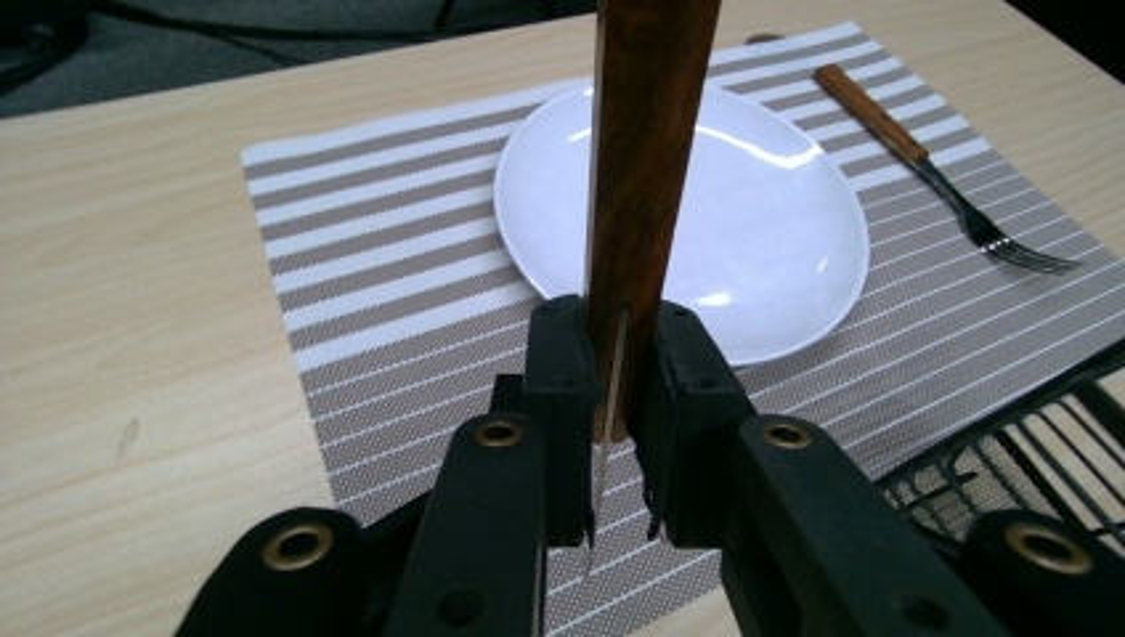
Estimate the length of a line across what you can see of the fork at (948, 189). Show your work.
True size ≈ 18.8 cm
Edges: (815, 82), (1050, 272)
Size in pixels = √((1050 − 815)² + (272 − 82)²) = 302 px
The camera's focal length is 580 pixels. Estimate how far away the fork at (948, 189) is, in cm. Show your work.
Depth = focal length × true size / size in pixels = 580 × 18.8 / 302 = 36.1 cm
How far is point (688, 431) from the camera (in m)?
0.079
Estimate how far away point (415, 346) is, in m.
0.267
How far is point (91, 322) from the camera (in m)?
0.259
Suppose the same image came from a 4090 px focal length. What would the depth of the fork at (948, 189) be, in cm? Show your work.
Depth = focal length × true size / size in pixels = 4090 × 18.8 / 302 = 254.6 cm
